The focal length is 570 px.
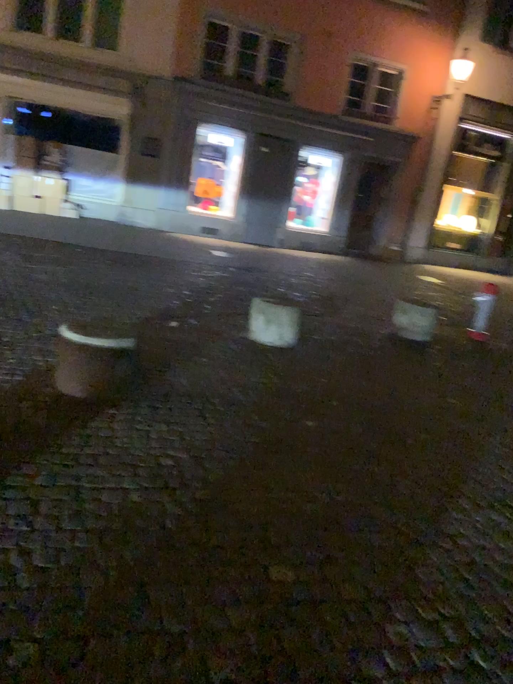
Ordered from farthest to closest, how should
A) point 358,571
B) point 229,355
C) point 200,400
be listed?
point 229,355, point 200,400, point 358,571

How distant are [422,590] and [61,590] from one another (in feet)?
4.20

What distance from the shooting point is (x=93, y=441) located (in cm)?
287

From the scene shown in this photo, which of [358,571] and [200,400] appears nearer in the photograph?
[358,571]

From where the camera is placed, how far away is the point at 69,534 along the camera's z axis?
2111 millimetres

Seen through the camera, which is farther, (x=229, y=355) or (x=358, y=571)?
(x=229, y=355)

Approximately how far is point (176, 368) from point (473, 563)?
2443 millimetres

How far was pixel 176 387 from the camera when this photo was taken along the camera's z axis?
3795 mm

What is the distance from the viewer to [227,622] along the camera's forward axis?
180 centimetres

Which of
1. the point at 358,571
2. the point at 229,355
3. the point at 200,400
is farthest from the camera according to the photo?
the point at 229,355

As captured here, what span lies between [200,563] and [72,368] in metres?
1.69

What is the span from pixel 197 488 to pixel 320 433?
111 centimetres

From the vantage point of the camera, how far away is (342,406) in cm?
400

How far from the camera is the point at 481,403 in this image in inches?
181

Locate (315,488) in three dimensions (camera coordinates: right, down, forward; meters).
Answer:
(0.29, 0.75, 2.75)

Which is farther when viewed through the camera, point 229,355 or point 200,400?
point 229,355

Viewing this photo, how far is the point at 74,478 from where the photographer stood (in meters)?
2.50

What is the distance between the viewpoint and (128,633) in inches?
67.2

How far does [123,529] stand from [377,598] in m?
0.98

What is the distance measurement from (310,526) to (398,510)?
512 mm

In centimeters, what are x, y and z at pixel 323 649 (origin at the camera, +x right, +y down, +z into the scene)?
(21, 98, 177)

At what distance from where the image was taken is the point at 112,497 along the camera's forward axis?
2.40m

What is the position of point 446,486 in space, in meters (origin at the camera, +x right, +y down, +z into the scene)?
(1.02, 0.81, 3.02)
